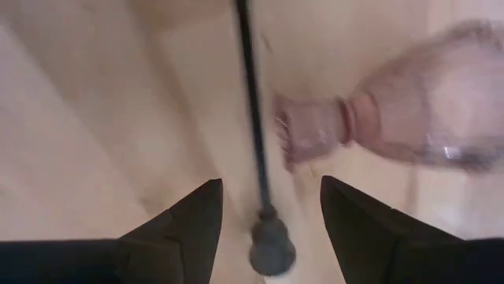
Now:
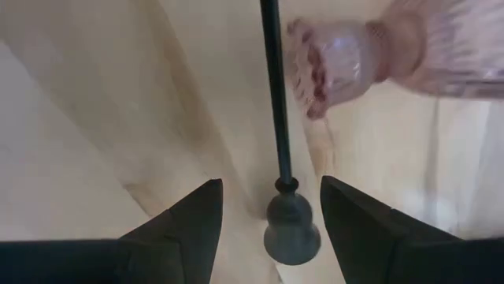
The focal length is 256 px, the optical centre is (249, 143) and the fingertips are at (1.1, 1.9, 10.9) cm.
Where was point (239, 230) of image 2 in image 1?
[231, 245]
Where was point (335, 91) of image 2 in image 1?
[304, 149]
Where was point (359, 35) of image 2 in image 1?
[323, 110]
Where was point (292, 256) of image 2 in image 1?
[271, 268]
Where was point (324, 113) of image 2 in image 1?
[299, 161]
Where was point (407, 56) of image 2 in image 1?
[366, 128]
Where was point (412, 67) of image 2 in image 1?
[371, 136]
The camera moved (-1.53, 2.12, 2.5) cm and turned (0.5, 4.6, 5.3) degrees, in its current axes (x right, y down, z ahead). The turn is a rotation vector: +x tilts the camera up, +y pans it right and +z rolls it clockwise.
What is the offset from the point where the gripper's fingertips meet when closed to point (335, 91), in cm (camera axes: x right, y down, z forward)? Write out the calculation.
Same point in image 1: (304, 149)
Lens distortion: small
Without the rotation = (304, 149) rotated by (-0.5, -4.6, -5.3) degrees = (283, 147)
Disparity in y = 147 - 91 = 56 px
Pixels from centre = 147 - 143 = 4 px
Depth = (focal length · move down - pixels from centre · move ahead) / disparity = (256 · 2.12 - 4 · 2.5) / 56 = (542.72 - 10) / 56 = 532.72 / 56 = 9.5 cm
Right of the camera = (x - centre x) · depth / focal length = (335 - 249) · 9.5 / 256 = 3.2 cm
Down from the camera = (y - centre y) · depth / focal length = (91 - 143) · 9.5 / 256 = -1.9 cm
Offset = (right, down, depth) - fingertips = (3.2, -1.9, 9.5) - (1.1, 1.9, 10.9) = (2.1, -3.8, -1.4) cm
Would closing now pinch that exact spot? no
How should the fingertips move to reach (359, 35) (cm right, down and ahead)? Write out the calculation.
Same point in image 1: (323, 110)
Lens distortion: small
Without the rotation = (323, 110) rotated by (-0.5, -4.6, -5.3) degrees = (298, 107)
Disparity in y = 107 - 35 = 72 px
Pixels from centre = 107 - 143 = -36 px
Depth = (focal length · move down - pixels from centre · move ahead) / disparity = (256 · 2.12 - (-36) · 2.5) / 72 = (542.72 - (-90)) / 72 = 632.72 / 72 = 8.8 cm
Right of the camera = (x - centre x) · depth / focal length = (359 - 249) · 8.8 / 256 = 3.8 cm
Down from the camera = (y - centre y) · depth / focal length = (35 - 143) · 8.8 / 256 = -3.7 cm
Offset = (right, down, depth) - fingertips = (3.8, -3.7, 8.8) - (1.1, 1.9, 10.9) = (2.7, -5.6, -2.1) cm
Would closing now pinch that exact spot? no
